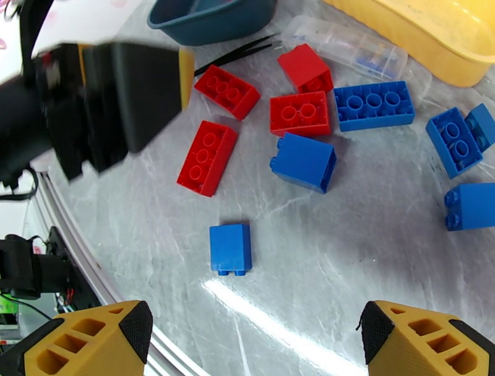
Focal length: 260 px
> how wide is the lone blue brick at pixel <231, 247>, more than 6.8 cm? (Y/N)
N.
